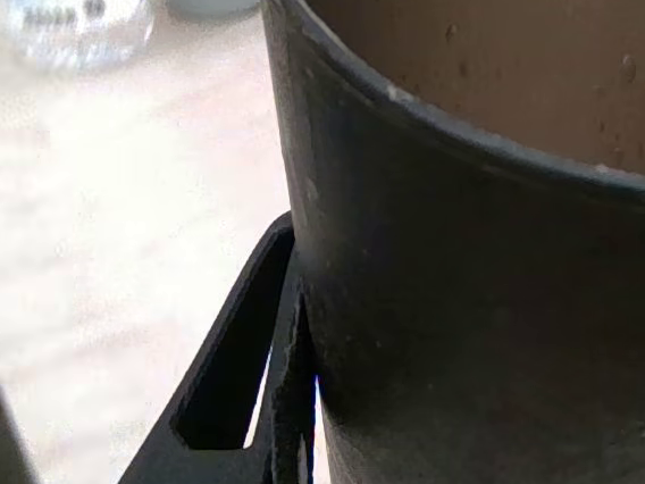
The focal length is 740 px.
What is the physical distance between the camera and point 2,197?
1.086 feet

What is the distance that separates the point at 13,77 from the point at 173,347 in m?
0.226

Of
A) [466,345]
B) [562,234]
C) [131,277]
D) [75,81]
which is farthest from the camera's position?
[75,81]

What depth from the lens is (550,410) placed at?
9.6 centimetres

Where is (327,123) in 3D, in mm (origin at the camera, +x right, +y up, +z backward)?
(1, 13, -84)

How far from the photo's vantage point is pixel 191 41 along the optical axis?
0.434 meters

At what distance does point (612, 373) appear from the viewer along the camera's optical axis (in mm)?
87

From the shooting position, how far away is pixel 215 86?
391mm

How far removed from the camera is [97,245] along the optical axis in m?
0.300

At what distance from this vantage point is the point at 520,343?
0.087 metres

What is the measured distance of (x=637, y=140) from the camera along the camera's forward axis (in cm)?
14.9

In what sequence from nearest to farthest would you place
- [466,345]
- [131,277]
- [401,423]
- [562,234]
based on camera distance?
[562,234] < [466,345] < [401,423] < [131,277]

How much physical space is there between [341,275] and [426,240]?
0.077 ft

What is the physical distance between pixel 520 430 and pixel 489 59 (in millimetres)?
85

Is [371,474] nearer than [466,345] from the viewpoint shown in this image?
No

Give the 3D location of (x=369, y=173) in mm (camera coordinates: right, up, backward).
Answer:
(5, 7, -82)

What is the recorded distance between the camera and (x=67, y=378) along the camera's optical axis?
250 mm

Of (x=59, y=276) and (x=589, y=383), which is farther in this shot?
(x=59, y=276)

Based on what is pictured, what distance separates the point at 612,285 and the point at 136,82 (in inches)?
14.13

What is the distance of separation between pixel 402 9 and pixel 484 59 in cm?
2.3

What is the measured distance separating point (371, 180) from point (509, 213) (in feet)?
0.056

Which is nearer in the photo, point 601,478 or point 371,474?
point 601,478

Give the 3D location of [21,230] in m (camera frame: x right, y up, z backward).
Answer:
(-0.116, 0.004, -0.312)
